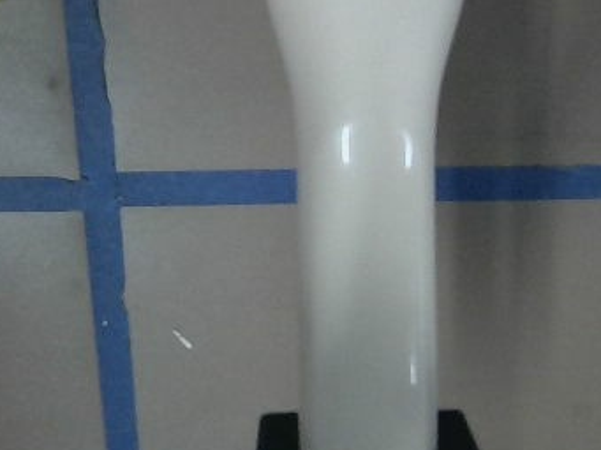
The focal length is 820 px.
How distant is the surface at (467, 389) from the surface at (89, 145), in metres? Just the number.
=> 0.129
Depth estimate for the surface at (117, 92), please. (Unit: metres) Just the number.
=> 0.209
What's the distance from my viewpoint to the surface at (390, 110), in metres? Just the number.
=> 0.124
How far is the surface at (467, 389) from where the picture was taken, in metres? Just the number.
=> 0.245
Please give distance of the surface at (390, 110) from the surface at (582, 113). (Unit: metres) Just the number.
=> 0.109
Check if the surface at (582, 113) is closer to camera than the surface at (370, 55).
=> nope
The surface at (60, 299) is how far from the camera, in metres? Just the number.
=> 0.231
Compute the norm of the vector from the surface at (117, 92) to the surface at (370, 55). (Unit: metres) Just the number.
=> 0.105
